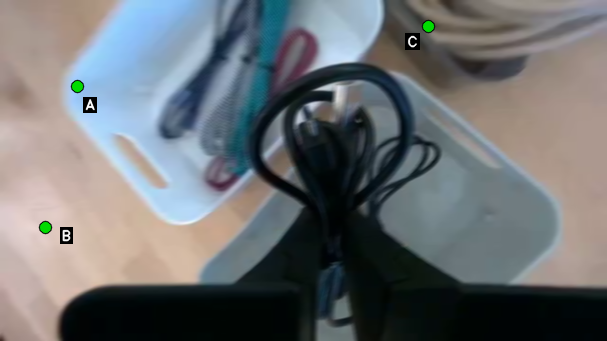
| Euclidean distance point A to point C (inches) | 9.8 |
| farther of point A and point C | point A |
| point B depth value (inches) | 13.2 |
